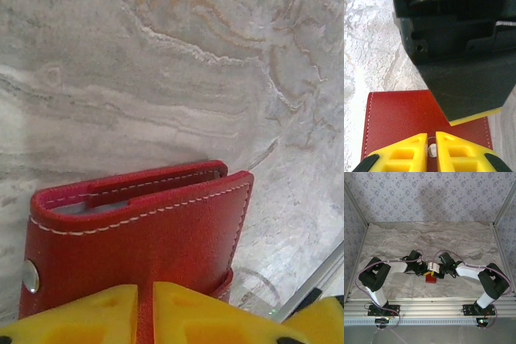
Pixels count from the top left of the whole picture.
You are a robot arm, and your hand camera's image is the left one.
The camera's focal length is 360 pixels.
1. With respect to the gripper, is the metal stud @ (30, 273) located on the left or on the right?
Left.
